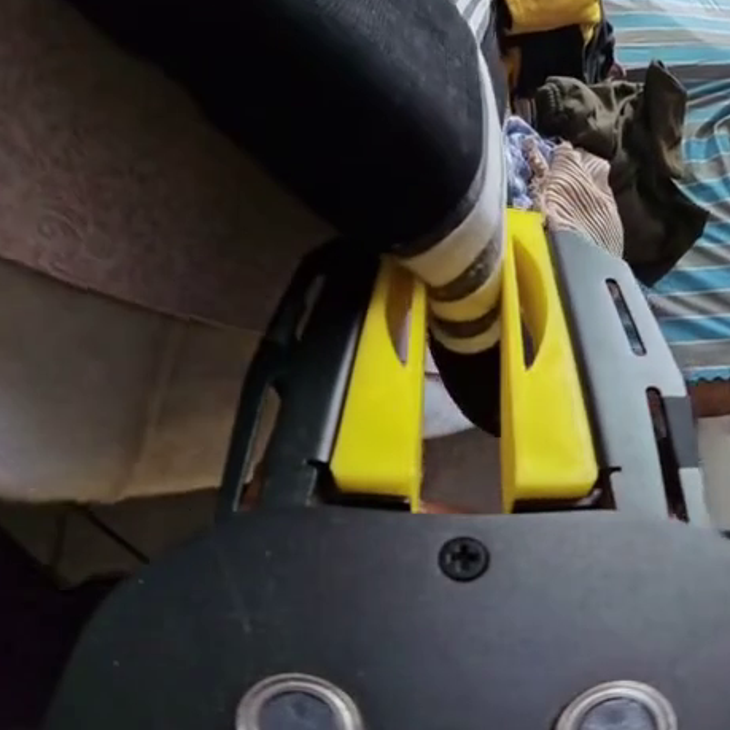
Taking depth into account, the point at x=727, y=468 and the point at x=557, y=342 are 66.1in apart.
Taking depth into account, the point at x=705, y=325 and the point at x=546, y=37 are 30.5in apart.
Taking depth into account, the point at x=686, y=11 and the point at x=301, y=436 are 61.0in apart.
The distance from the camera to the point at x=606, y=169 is 24.9in.
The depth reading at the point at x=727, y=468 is 48.0in.
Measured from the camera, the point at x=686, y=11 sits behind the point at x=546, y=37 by 8.0in.
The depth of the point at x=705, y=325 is 34.4in.
